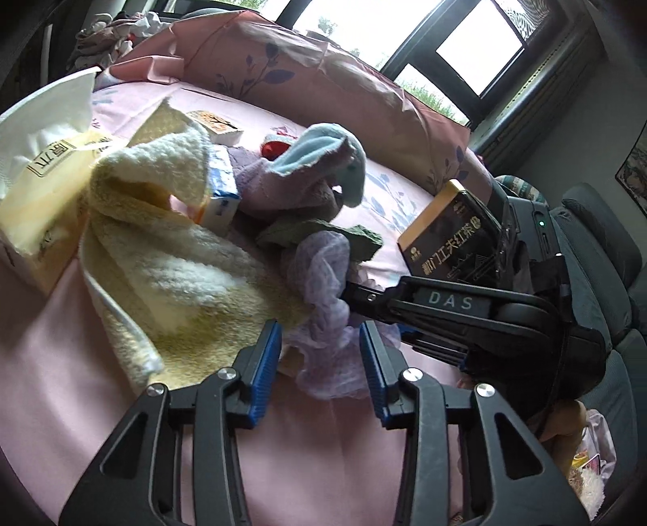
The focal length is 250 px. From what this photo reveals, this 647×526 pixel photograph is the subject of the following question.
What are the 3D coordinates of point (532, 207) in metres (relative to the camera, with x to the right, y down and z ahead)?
(0.127, -0.035, 0.108)

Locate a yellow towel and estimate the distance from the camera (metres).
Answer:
(170, 259), 0.119 metres

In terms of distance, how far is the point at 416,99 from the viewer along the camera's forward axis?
0.569 meters

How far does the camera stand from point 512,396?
0.073 metres

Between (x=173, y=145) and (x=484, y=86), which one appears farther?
(x=484, y=86)

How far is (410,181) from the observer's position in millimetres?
589

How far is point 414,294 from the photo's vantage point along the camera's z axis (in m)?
0.109

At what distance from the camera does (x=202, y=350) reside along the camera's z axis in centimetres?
11.1

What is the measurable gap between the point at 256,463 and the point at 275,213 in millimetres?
162

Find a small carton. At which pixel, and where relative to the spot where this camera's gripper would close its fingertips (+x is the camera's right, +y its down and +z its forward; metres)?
[220,202], offset (-0.067, -0.075, 0.016)

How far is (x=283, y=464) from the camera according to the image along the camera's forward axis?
0.101 m

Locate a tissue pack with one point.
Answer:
(36, 174)

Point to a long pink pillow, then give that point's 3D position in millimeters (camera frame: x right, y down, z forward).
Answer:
(323, 81), at (-2, -410, 444)

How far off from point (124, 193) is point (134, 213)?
1.3 centimetres

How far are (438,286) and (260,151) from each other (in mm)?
274

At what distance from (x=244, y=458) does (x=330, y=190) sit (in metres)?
0.190

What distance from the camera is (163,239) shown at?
12.1cm

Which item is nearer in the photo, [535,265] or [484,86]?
[535,265]

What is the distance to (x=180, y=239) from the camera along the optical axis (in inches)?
5.00

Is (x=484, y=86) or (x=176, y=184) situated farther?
(x=484, y=86)

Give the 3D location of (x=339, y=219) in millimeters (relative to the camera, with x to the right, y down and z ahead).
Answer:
(18, -54, 292)
